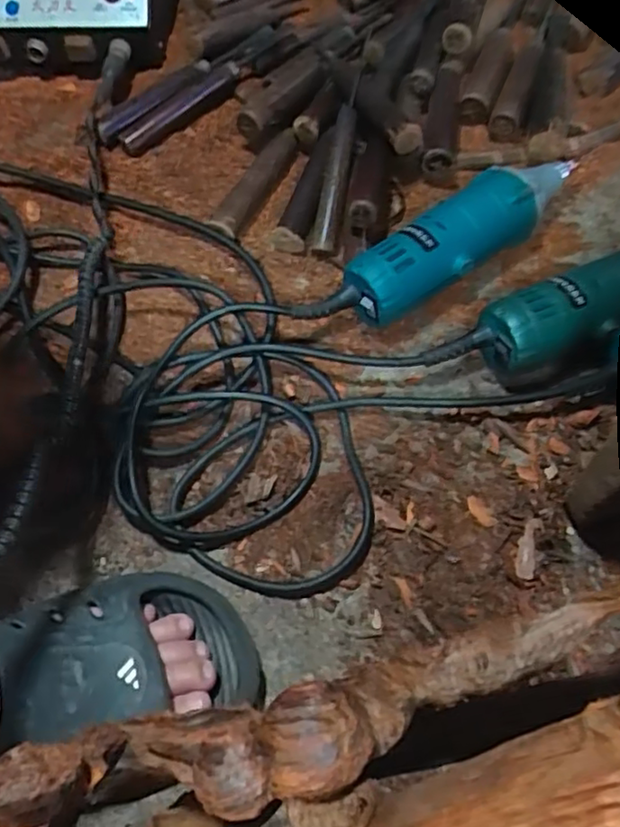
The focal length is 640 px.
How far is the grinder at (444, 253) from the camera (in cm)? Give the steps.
Edges: (355, 308), (573, 163)
Physical size ≈ 18.8 cm
Size in the image = sqrt((573 - 355)^2 + (308 - 163)^2) = 262 px
Depth = focal length * physical size / size in the image = 640 * 18.8 / 262 = 45.9 cm
